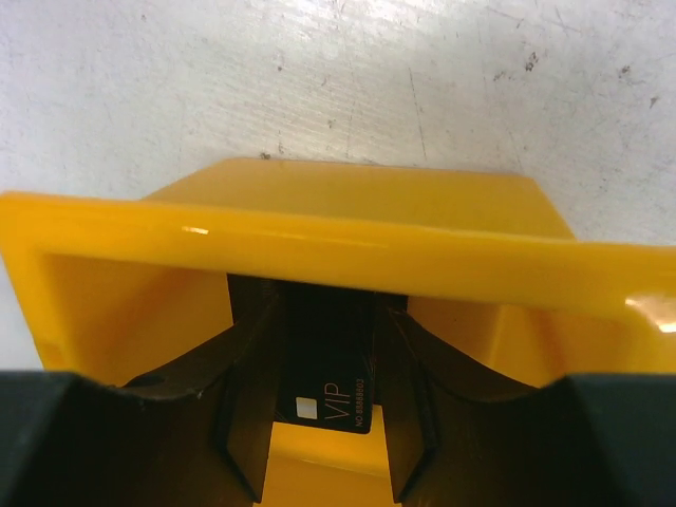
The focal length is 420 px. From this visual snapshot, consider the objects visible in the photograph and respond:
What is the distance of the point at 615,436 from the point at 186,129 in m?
0.15

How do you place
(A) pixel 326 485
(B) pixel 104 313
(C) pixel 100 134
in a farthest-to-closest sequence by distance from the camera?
(A) pixel 326 485, (C) pixel 100 134, (B) pixel 104 313

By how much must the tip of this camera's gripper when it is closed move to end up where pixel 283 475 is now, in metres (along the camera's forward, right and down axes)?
(0.040, -0.021, 0.084)

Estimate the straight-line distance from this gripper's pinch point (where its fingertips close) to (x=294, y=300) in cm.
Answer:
1.5

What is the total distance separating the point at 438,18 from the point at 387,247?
0.08 metres

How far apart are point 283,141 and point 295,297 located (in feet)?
0.17

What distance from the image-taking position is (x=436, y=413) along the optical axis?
6.2 cm

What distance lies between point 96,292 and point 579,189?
13.4 centimetres

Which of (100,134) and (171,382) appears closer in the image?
(171,382)

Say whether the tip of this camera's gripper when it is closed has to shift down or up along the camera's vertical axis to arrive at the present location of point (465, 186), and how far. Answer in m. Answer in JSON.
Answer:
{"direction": "up", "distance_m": 0.037}

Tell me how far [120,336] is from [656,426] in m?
0.10

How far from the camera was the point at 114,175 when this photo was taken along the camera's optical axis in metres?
0.16

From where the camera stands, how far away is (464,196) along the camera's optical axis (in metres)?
0.11

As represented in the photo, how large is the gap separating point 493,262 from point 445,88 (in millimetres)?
79

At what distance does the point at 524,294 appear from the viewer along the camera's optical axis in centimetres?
6.1

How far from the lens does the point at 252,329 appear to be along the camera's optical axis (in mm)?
107

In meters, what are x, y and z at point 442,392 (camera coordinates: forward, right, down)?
(0.066, 0.017, 0.022)

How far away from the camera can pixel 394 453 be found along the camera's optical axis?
10.2cm

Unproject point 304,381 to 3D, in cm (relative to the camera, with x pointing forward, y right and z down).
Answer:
(14.9, -1.1, 4.7)

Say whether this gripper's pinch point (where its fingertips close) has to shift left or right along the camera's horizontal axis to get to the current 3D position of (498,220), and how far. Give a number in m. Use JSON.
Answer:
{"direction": "right", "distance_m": 0.040}

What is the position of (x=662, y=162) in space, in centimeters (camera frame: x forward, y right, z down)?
(11.6, 9.2, -2.5)

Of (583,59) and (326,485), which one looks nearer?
(583,59)

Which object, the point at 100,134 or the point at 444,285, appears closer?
the point at 444,285

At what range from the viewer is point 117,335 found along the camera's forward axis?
3.96 inches

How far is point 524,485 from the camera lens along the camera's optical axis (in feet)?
0.14

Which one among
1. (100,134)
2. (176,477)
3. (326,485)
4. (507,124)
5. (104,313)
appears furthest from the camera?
(326,485)

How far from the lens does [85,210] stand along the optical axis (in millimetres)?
72
